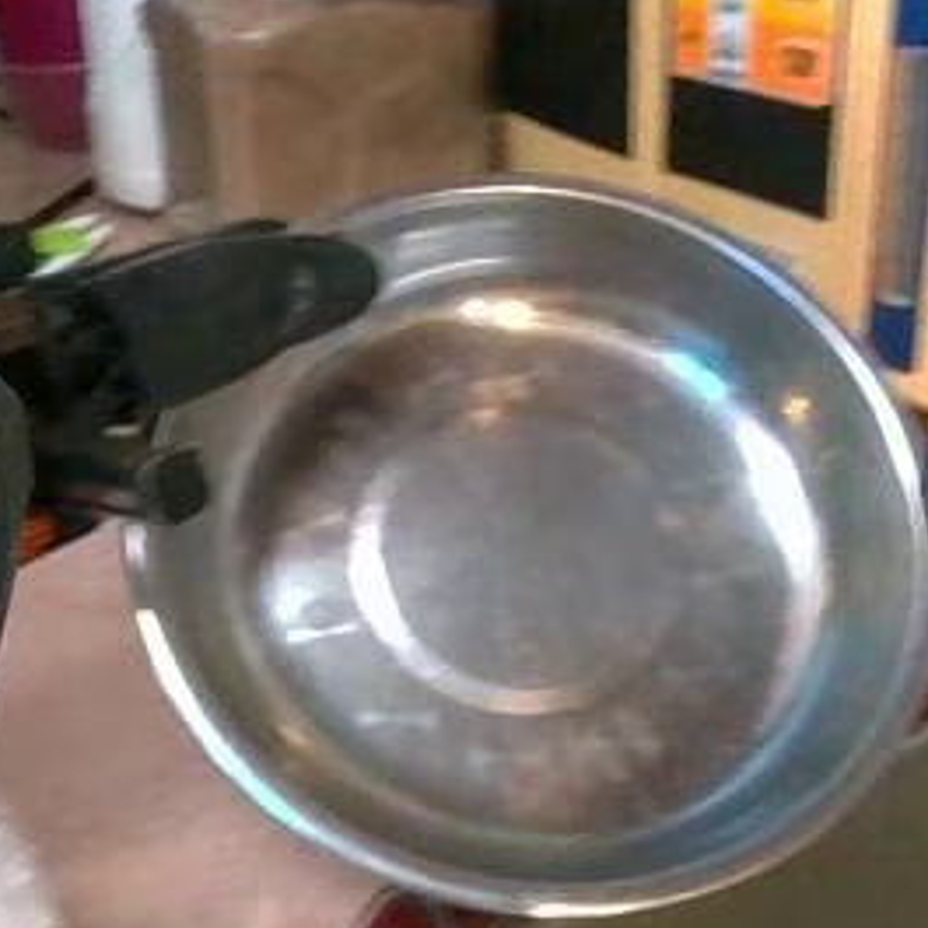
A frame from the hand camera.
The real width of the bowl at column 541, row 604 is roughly 15 cm.
